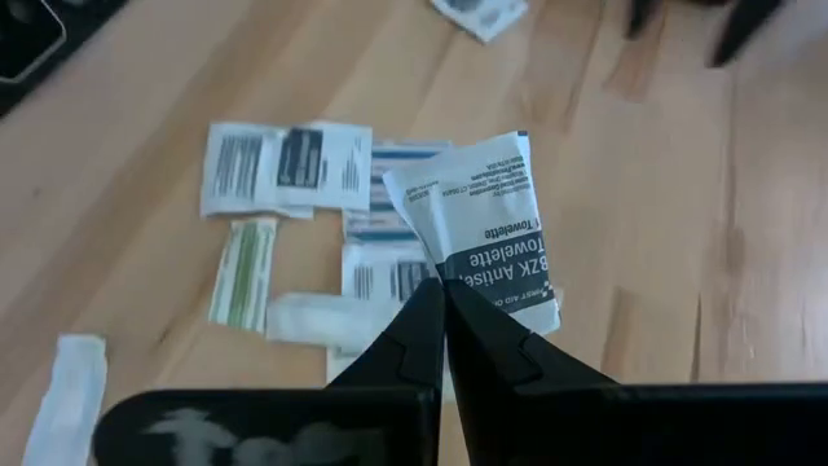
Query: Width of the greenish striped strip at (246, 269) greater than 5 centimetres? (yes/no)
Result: No.
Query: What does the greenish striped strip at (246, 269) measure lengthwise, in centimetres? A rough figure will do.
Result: 5 centimetres.
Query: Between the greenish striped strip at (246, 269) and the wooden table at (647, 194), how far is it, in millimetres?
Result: 217 millimetres.
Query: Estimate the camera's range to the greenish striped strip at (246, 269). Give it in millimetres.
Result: 191 millimetres.
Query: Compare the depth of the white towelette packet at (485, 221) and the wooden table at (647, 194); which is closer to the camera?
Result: The white towelette packet.
